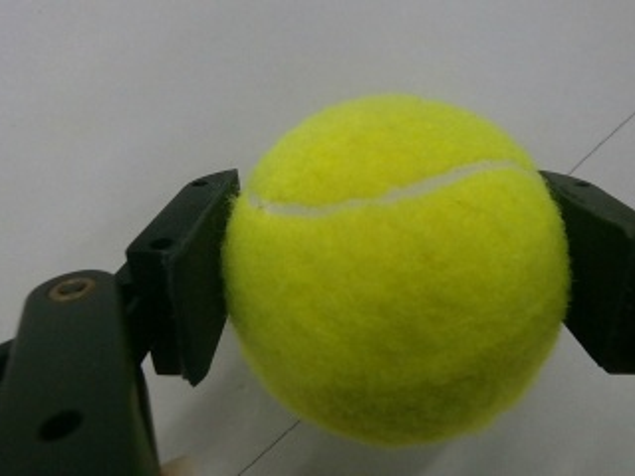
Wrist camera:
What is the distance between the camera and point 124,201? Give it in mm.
Point 124,201 sits about 125 millimeters away.
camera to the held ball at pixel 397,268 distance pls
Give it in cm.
It's about 5.3 centimeters away.
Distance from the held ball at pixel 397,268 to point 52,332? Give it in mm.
51 millimeters
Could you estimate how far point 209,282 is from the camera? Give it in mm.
Around 89 millimeters.
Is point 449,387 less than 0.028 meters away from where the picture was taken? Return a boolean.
false
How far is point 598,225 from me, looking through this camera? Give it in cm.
Roughly 8.0 centimeters.
